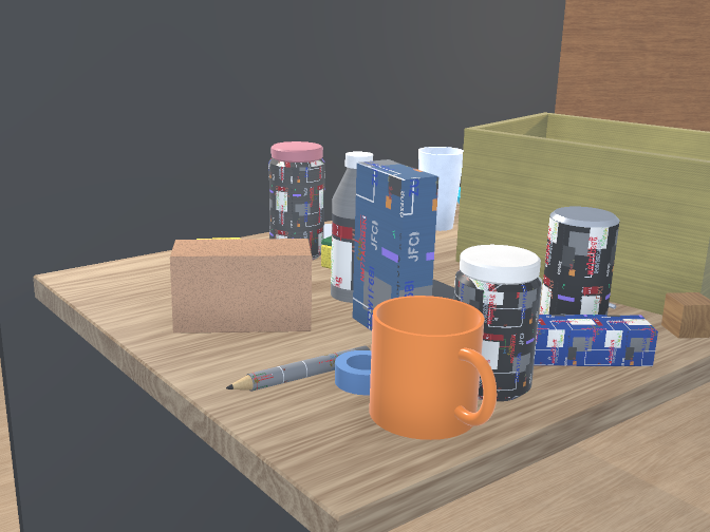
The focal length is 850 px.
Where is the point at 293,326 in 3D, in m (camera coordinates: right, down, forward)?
(-0.062, 0.061, 0.856)

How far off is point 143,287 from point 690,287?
597 mm

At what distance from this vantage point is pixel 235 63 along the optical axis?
1.242 m

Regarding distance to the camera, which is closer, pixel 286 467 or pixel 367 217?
pixel 286 467

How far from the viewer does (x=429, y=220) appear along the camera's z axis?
0.799 metres

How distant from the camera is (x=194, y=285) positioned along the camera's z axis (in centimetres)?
83.1

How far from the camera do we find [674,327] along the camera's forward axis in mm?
878

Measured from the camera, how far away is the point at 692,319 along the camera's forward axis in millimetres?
866

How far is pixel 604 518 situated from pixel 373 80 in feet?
3.406

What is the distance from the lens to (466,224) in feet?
3.508

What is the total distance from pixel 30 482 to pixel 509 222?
0.772m

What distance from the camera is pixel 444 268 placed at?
1.064 m

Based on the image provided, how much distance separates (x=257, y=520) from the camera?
59.48 inches

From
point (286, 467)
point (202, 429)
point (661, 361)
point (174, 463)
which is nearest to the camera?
point (286, 467)

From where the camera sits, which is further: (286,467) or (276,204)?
(276,204)

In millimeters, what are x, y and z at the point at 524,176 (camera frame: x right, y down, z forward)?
(198, -104, 1002)

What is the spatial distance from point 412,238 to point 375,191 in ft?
0.203
